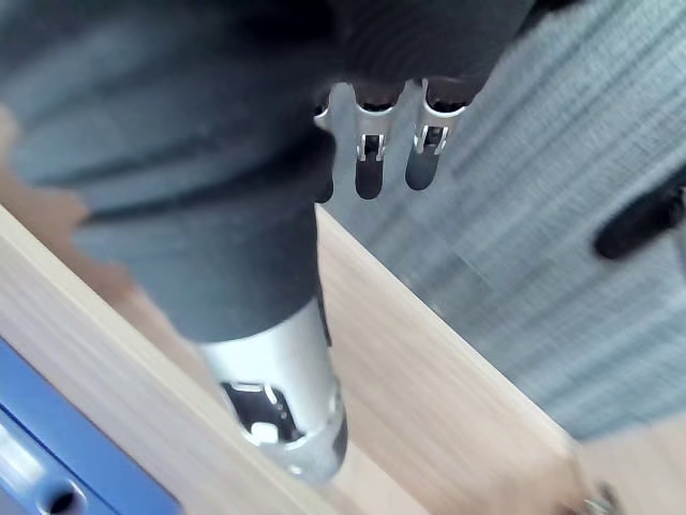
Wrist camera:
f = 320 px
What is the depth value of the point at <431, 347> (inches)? 24.3in
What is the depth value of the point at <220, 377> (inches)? 2.5in
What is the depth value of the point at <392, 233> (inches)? 24.5in
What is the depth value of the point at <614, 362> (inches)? 22.0in
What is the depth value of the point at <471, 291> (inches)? 23.8in
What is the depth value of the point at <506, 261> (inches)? 22.3in
